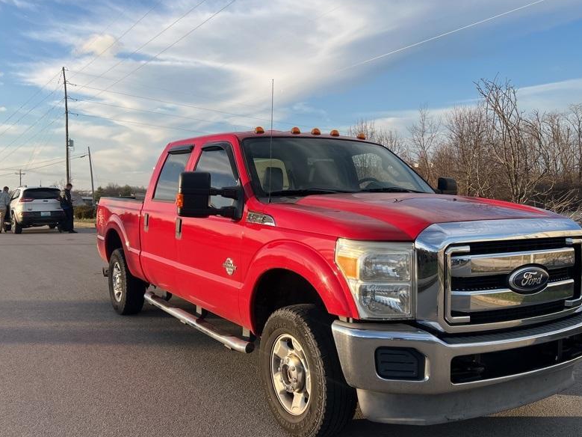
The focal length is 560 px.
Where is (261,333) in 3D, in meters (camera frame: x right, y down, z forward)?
(-0.21, 0.81, 3.97)

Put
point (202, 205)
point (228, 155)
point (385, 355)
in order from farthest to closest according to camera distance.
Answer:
point (228, 155) > point (202, 205) > point (385, 355)

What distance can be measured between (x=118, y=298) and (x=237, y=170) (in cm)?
320

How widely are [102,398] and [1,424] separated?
2.23ft

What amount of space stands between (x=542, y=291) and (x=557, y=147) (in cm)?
1148

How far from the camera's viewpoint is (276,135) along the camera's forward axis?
15.5ft

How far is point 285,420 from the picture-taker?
3464mm

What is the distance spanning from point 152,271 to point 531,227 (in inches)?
145

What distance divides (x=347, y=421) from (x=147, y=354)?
98.8 inches

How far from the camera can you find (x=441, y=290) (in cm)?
294

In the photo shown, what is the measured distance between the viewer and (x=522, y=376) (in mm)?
3133

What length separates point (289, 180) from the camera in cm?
427

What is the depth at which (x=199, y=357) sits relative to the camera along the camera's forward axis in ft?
16.6

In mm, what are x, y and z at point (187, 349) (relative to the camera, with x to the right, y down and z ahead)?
(-983, 1242, 5300)

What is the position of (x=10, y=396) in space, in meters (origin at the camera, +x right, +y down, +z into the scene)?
(-2.06, 1.31, 4.12)

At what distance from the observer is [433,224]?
9.93 ft

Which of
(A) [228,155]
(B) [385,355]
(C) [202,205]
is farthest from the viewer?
(A) [228,155]

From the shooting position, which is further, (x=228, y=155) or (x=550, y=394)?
(x=228, y=155)

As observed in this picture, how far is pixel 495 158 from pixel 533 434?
7573 millimetres

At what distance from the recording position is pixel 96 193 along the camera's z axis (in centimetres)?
4066

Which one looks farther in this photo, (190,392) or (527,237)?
(190,392)

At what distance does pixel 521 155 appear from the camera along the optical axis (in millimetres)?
9842

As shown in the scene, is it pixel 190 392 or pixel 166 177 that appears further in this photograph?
pixel 166 177
